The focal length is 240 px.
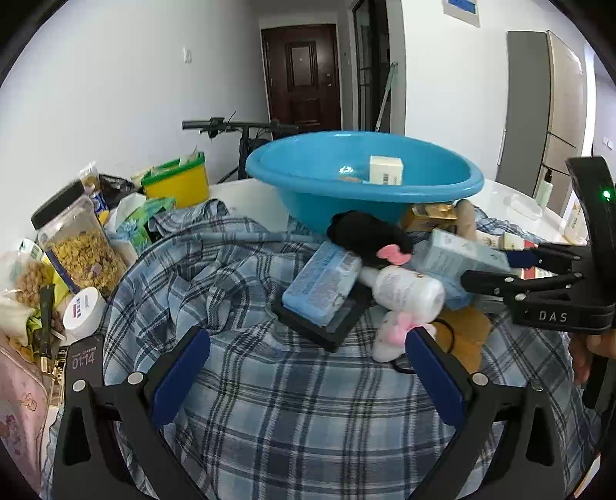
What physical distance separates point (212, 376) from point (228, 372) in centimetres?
1.8

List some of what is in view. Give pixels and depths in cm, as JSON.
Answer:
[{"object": "white table", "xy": [497, 197], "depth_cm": 40.7}, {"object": "yellow tub", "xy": [177, 181], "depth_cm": 37.8}, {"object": "blue wipes pack", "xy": [322, 287], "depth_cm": 19.8}, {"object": "blue basin", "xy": [327, 185], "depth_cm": 20.0}, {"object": "plaid cloth", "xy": [270, 404], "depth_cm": 15.4}]

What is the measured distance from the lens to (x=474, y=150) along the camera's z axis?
1334 mm

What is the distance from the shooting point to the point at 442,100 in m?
1.133

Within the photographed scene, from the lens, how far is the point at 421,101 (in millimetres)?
1161

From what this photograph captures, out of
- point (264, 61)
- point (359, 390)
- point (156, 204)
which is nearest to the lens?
point (359, 390)

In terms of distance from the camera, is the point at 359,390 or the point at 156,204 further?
the point at 156,204

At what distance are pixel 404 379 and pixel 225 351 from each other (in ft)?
0.449

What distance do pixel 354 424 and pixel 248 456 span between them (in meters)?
0.080

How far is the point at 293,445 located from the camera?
0.128m

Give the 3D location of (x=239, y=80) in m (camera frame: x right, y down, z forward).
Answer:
(-0.654, -1.729, 1.722)

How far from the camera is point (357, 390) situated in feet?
0.503

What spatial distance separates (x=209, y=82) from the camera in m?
1.113

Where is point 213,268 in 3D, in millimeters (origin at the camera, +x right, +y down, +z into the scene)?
(-102, 9, 244)

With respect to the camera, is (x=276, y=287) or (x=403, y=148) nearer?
(x=276, y=287)

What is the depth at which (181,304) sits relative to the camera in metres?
0.200

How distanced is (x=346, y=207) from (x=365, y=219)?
1.51 inches

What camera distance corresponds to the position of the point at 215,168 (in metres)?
1.357
